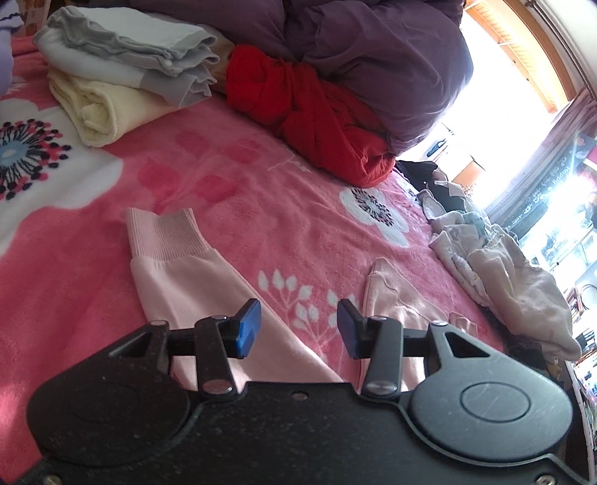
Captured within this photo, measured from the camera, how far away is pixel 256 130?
425mm

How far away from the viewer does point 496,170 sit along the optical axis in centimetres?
226.5

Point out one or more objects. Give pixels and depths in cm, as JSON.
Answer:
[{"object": "ribbed cuff", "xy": [164, 239], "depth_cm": 18.8}, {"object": "pink flowered blanket", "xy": [261, 187], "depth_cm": 32.3}, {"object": "purple duvet", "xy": [373, 56], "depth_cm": 41.4}, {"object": "red garment", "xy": [310, 112], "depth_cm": 44.5}]

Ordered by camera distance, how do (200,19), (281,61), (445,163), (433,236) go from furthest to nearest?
1. (445,163)
2. (433,236)
3. (281,61)
4. (200,19)

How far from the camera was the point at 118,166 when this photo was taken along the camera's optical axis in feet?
0.673

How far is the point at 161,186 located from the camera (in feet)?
0.744

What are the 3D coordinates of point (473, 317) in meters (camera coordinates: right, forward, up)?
(0.364, 0.484, -0.161)

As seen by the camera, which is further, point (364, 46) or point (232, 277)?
point (364, 46)

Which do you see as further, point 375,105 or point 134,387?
point 375,105

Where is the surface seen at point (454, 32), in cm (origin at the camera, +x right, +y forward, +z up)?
(33.5, 40.2, 45.2)

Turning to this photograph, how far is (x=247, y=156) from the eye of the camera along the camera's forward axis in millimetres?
348

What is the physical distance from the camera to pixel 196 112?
34.8cm

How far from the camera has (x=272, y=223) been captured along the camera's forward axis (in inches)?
11.59

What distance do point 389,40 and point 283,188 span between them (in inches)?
13.28

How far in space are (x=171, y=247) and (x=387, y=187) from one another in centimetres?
64.8

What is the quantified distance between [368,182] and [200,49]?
0.415 meters

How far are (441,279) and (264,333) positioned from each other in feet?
1.415

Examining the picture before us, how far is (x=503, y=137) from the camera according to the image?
255.6 cm
